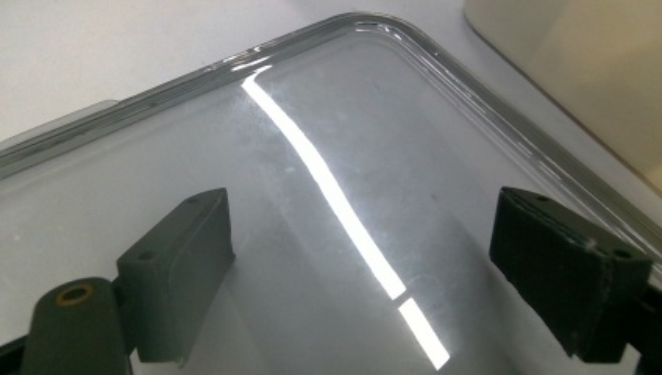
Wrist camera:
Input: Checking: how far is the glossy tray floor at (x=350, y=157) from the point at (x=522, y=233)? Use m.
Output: Approximately 0.061 metres
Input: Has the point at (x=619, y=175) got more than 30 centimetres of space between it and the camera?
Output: No
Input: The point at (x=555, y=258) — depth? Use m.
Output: Approximately 0.069 metres
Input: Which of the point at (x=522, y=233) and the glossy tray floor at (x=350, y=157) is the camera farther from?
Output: The glossy tray floor at (x=350, y=157)
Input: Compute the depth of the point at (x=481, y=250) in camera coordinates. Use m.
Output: Approximately 0.105 metres
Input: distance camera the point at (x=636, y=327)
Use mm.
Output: Approximately 59 millimetres
